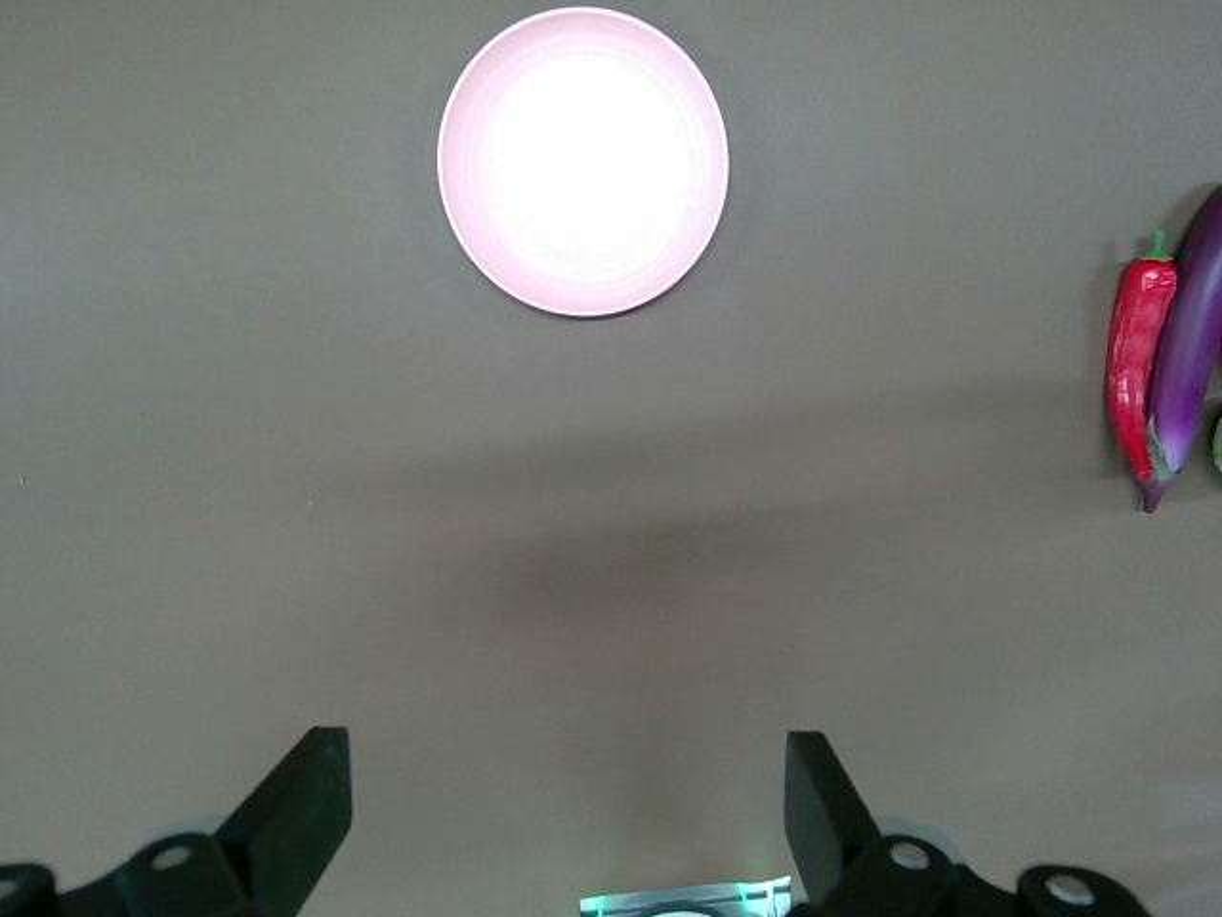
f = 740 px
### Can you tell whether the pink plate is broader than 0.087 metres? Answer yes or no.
yes

